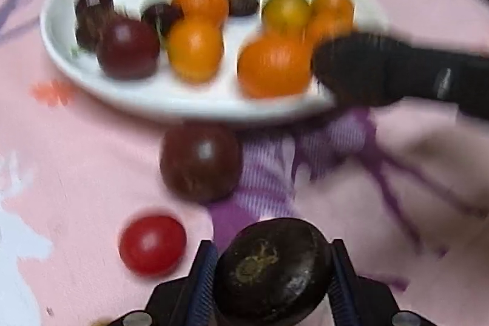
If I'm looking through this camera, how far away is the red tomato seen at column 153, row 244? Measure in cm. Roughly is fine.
It's roughly 14 centimetres from the lens.
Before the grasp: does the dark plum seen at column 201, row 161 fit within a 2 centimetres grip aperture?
no
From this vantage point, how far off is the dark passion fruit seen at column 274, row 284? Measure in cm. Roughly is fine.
Around 10 centimetres.
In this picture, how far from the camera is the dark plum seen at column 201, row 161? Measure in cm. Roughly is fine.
The depth is 16 centimetres.
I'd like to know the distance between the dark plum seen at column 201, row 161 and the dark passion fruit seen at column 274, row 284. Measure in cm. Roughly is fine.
approx 8 centimetres
